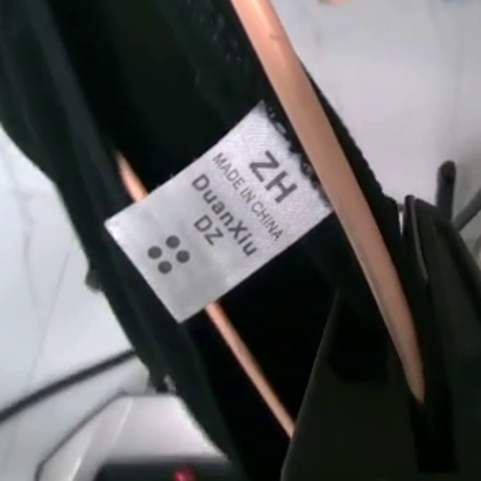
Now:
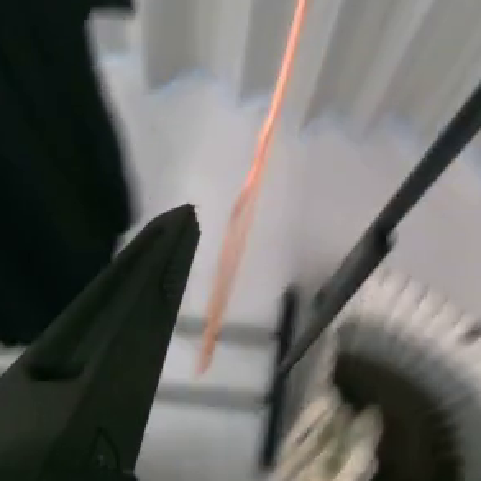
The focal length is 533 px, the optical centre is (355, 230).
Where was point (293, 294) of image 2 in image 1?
[449, 172]
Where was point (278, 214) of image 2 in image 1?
[430, 91]
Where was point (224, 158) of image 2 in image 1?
[373, 37]
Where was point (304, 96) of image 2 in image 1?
out of view
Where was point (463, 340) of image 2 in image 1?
out of view
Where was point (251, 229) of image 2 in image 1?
[405, 106]
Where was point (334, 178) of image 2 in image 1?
out of view
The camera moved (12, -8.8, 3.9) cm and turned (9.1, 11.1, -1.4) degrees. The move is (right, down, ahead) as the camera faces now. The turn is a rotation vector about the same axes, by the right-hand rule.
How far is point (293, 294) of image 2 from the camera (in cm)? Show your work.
In image 1: (449, 172)
Lens distortion: small
Corrected for the turn = (449, 172) rotated by (-9.1, -11.1, 1.4) degrees = (345, 258)
Shift in x = 345 - 293 = 52 px
Pixels from centre = 345 - 355 = -10 px
Depth = (focal length × move right - pixels from centre × move ahead) / shift = (533 × 12 - (-10) × 3.9) / 52 = (6396 - (-39)) / 52 = 6435 / 52 = 123.8 cm
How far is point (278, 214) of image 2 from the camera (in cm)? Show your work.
In image 1: (430, 91)
Lens distortion: small
Corrected for the turn = (430, 91) rotated by (-9.1, -11.1, 1.4) degrees = (328, 180)
Shift in x = 328 - 278 = 50 px
Pixels from centre = 328 - 355 = -27 px
Depth = (focal length × move right - pixels from centre × move ahead) / shift = (533 × 12 - (-27) × 3.9) / 50 = (6396 - (-105.3)) / 50 = 6501.3 / 50 = 130.0 cm
